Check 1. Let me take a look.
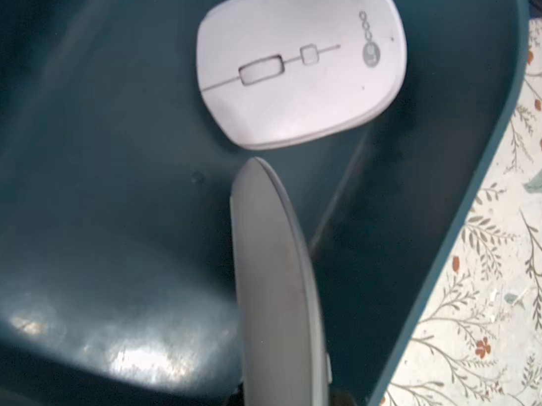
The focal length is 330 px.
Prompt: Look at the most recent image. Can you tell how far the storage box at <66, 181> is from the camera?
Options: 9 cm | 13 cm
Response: 13 cm

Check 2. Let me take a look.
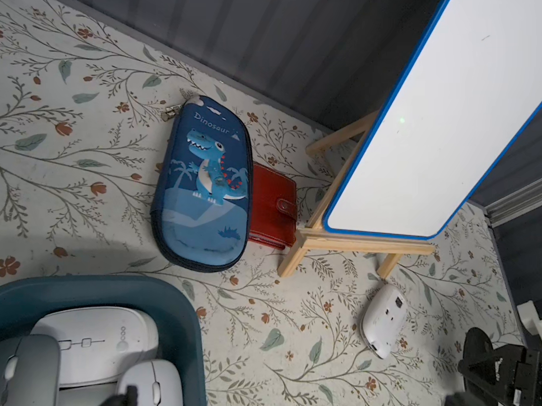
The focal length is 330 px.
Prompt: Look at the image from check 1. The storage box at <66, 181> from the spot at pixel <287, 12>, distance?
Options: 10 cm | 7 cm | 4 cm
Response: 10 cm

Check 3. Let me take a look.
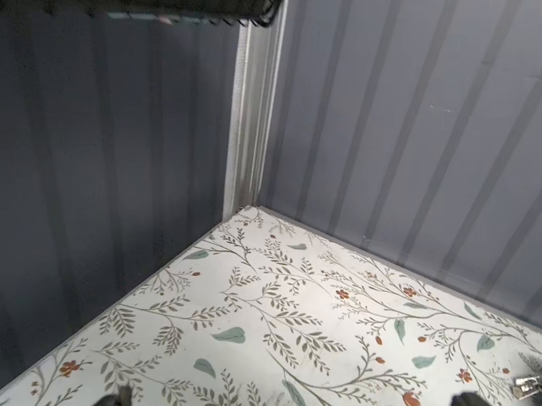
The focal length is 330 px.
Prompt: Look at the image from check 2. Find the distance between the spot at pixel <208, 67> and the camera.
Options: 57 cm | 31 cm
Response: 57 cm

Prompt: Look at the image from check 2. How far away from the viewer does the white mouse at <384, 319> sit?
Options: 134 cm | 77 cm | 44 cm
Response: 44 cm

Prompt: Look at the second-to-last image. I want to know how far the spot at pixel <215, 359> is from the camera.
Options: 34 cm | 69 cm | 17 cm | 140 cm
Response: 34 cm

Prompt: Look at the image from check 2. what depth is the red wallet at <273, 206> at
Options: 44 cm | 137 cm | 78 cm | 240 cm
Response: 44 cm

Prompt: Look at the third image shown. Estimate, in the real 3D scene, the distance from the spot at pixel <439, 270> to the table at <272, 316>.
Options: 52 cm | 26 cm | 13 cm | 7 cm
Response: 26 cm

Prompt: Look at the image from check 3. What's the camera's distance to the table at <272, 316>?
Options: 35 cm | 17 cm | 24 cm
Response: 35 cm

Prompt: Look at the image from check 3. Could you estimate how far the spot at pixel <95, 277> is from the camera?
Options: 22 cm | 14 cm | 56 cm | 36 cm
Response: 36 cm

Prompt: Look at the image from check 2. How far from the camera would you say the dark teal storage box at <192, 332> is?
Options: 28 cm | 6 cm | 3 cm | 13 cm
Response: 28 cm

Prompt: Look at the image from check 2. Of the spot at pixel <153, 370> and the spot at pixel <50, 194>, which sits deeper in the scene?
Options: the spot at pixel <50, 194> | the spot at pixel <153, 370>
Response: the spot at pixel <50, 194>

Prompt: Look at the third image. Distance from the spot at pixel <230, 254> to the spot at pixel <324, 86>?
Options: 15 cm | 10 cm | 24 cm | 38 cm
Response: 24 cm

